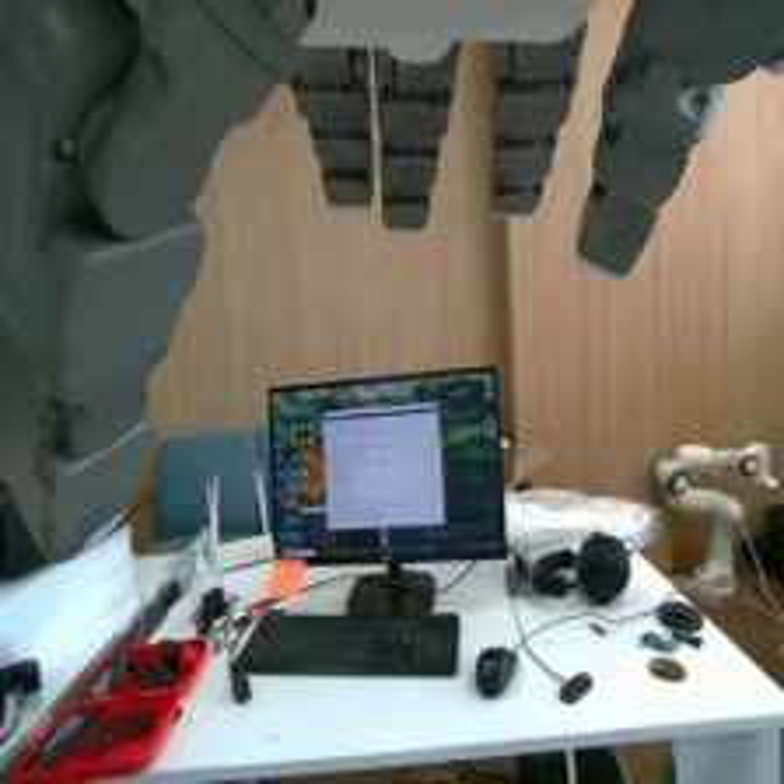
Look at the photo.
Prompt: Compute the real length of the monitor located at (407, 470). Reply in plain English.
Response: Roughly 53.2 cm.

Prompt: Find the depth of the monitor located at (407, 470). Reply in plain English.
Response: Its depth is about 110.0 cm.

